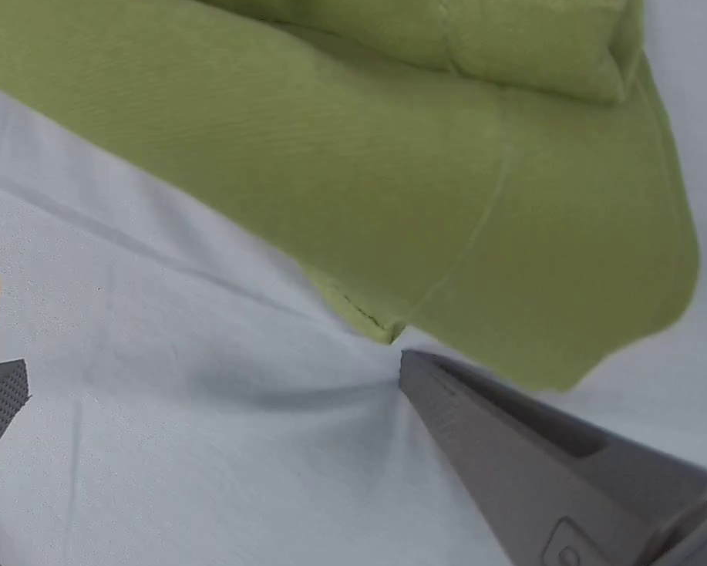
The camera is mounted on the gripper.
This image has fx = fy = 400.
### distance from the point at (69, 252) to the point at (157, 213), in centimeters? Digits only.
4.9

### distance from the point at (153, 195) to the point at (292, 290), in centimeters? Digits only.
5.9

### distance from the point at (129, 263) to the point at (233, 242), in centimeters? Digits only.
4.2

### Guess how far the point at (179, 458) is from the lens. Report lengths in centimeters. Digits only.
11.3

